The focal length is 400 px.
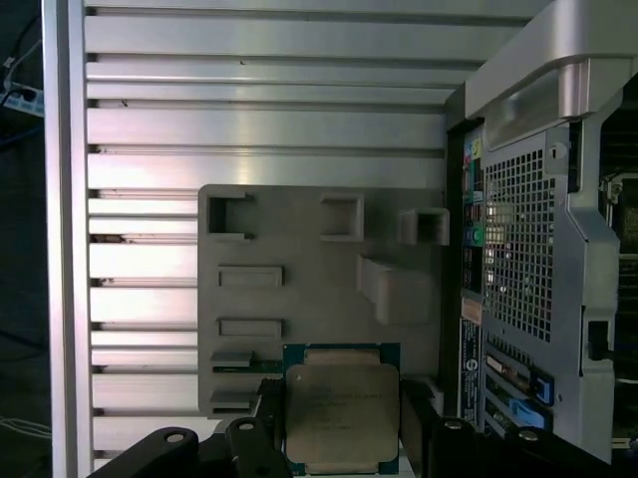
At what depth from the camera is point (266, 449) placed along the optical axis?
96 millimetres

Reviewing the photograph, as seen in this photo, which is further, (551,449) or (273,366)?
(273,366)

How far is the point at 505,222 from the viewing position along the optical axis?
0.878ft

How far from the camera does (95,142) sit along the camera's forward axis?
342mm

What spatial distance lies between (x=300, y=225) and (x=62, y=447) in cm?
29.5

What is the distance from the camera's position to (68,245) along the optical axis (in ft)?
1.140

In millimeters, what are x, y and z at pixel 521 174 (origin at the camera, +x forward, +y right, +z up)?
(247, 128, 44)

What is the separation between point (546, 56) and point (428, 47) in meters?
0.172

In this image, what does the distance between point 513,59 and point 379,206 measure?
0.155m

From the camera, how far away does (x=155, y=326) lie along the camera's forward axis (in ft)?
1.155

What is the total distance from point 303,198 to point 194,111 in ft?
0.402

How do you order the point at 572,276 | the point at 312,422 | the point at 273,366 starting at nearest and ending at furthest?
the point at 312,422
the point at 572,276
the point at 273,366

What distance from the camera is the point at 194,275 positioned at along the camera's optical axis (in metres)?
0.350

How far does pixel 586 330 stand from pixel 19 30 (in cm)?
147.3

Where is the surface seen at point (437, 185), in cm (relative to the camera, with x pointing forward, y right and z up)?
(35.2, 10.6, 5.2)

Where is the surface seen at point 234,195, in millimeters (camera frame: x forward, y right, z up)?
(308, -66, 38)

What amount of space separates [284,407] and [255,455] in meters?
0.052

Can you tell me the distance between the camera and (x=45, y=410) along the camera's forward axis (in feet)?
3.841

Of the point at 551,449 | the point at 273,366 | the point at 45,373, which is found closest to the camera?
the point at 551,449

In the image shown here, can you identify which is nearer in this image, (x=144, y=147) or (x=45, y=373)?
(x=144, y=147)

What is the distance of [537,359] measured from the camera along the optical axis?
0.229m

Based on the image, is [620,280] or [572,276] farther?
[620,280]

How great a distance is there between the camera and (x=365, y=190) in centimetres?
34.8
